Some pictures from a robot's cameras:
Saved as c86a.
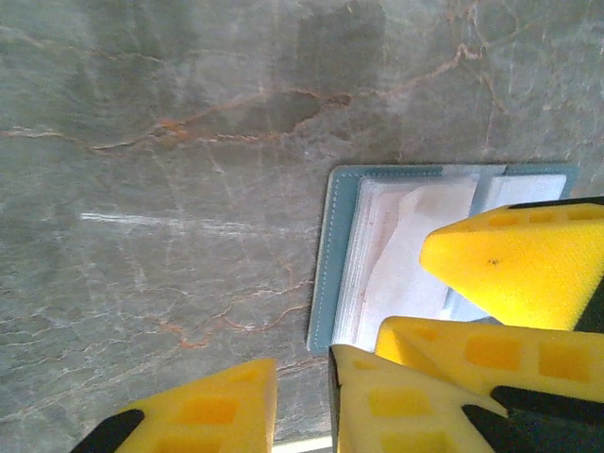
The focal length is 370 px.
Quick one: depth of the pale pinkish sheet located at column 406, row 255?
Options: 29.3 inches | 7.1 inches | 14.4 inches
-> 7.1 inches
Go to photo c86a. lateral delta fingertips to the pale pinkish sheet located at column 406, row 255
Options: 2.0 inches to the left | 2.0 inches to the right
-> 2.0 inches to the right
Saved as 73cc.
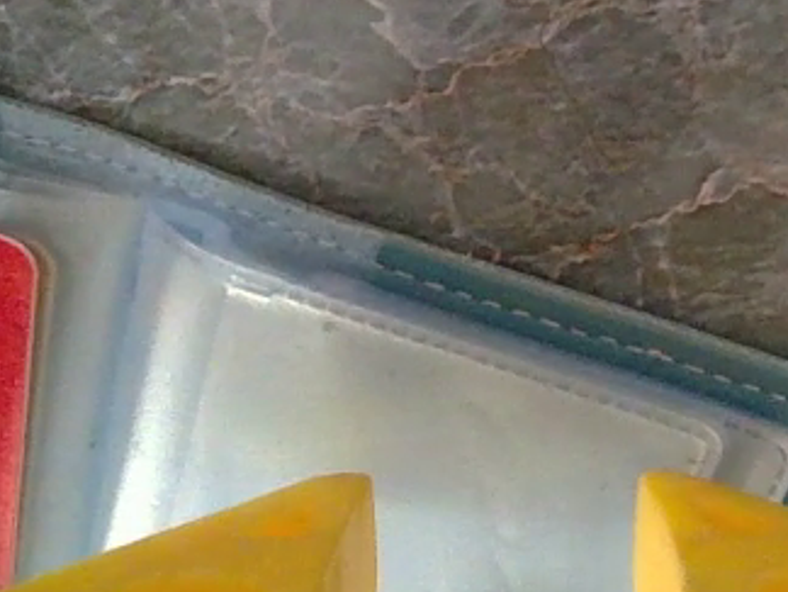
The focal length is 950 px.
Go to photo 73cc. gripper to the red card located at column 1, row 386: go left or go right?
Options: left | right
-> left
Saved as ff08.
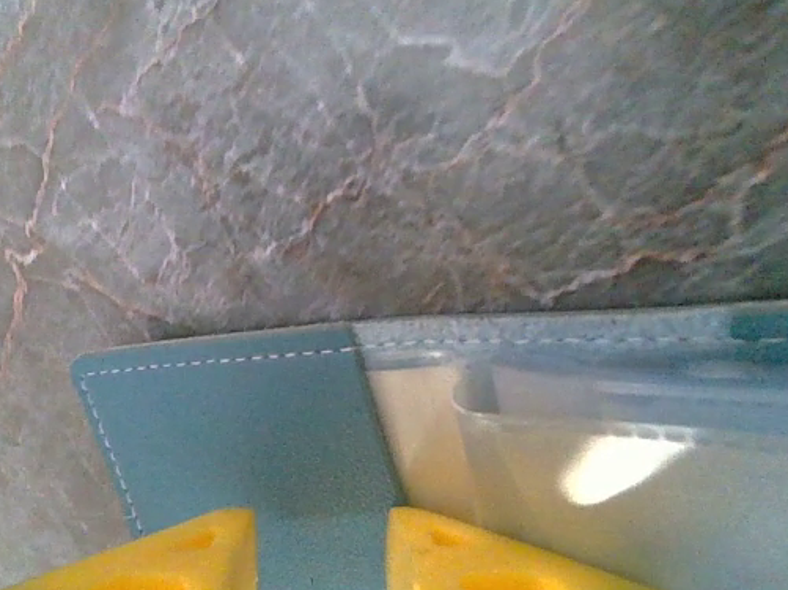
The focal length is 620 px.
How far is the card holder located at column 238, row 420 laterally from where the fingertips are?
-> 0.5 inches to the left
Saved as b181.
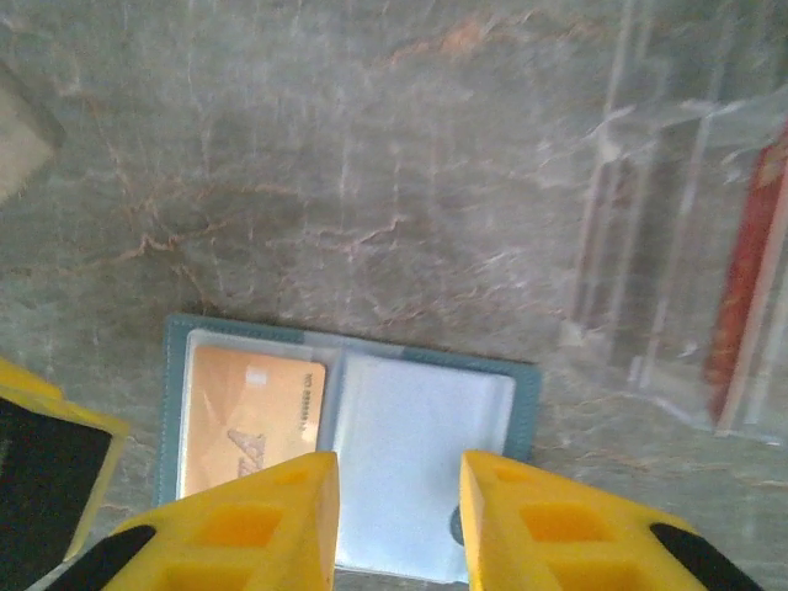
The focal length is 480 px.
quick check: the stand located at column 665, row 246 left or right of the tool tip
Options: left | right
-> right
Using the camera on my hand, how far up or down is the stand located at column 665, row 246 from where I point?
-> 0.2 inches up
